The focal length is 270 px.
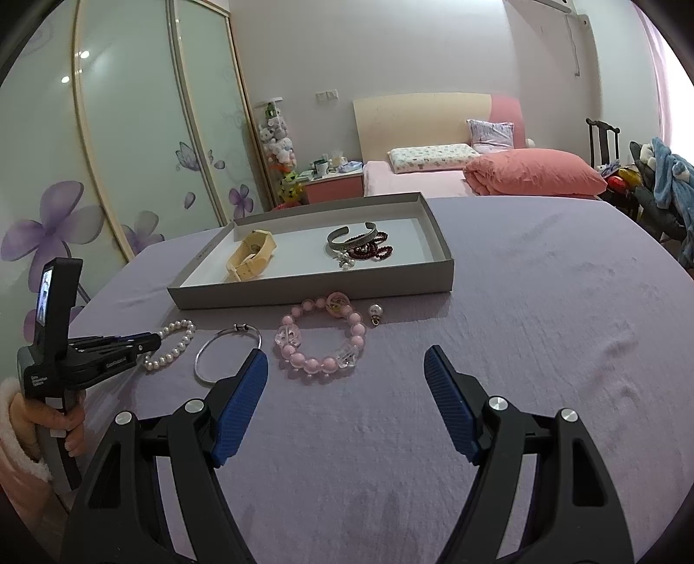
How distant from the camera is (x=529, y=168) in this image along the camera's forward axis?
90.8cm

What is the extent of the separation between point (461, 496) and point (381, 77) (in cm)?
237.0

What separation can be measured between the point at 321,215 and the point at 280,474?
1.198 feet

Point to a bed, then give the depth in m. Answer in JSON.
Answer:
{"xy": [498, 174], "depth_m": 0.942}

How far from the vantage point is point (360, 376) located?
0.608 feet

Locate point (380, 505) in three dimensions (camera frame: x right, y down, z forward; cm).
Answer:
(1.8, 12.2, 10.7)

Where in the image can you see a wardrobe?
(129,143)

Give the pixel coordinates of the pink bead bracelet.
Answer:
(321, 342)

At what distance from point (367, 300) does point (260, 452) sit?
16.2 cm

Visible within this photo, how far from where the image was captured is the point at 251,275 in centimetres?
31.7

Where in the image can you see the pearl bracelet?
[179,334]

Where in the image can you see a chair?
[602,134]

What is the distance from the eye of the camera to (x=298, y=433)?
154 mm

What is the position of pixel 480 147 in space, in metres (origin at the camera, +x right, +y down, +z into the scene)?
(1.038, -1.036, 1.694)

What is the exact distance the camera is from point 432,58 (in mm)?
1521

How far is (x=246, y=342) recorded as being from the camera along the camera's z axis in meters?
0.234

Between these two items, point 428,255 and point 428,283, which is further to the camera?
point 428,255

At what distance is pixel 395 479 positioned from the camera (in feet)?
0.390

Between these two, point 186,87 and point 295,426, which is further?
point 186,87

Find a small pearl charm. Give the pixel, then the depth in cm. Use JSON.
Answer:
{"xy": [374, 313], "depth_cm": 22.7}

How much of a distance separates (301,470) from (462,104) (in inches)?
94.37

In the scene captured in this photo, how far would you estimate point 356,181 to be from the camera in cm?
188.1

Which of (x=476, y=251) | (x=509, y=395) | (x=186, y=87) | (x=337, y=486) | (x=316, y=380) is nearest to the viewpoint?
(x=337, y=486)
